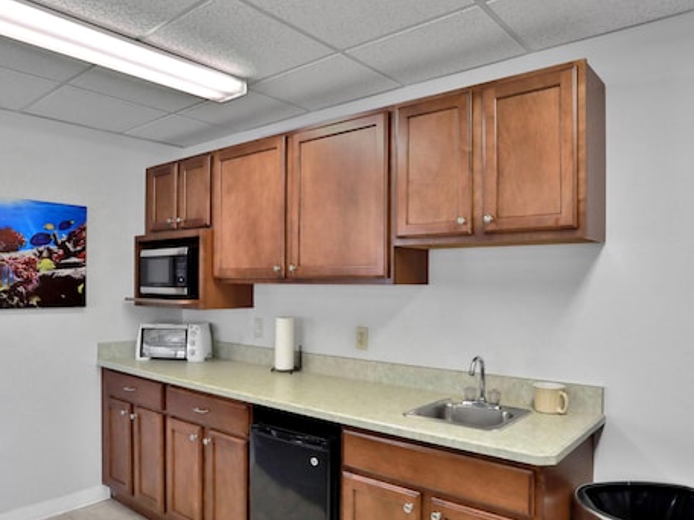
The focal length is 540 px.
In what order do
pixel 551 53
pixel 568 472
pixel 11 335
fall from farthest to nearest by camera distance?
pixel 11 335, pixel 551 53, pixel 568 472

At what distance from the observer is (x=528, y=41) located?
2.35 metres

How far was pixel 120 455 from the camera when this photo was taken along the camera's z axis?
11.0ft

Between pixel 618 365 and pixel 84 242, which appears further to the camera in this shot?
pixel 84 242

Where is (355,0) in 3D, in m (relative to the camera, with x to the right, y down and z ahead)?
(0.03, -0.94, 1.98)

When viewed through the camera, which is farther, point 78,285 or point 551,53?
point 78,285

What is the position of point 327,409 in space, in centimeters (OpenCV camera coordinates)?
(-8, 63, 224)

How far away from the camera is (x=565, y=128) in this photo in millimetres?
2032

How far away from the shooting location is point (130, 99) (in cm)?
297

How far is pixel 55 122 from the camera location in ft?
11.1

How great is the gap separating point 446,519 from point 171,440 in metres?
1.73

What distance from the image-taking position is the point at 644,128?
85.7 inches

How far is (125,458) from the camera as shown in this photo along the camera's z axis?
130 inches

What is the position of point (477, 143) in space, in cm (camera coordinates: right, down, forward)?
(53, -48, 224)

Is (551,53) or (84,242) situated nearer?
(551,53)

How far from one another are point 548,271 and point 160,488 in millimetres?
2421

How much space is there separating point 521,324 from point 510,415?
0.41 m

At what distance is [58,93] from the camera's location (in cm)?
287

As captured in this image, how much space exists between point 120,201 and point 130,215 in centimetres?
12

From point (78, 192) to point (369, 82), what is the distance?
80.8 inches

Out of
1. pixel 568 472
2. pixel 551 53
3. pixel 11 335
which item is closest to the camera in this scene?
pixel 568 472

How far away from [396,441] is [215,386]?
1.09m

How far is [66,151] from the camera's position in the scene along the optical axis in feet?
11.2
